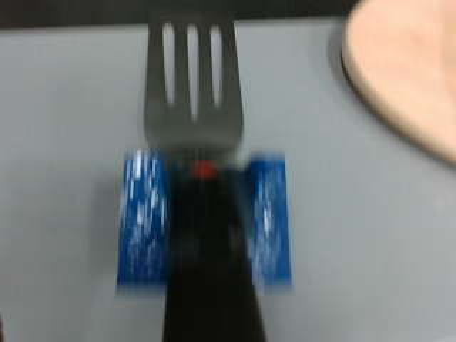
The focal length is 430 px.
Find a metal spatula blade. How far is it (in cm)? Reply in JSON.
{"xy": [215, 131], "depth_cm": 19.0}
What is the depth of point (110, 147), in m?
0.180
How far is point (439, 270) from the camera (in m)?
0.175
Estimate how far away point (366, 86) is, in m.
0.199
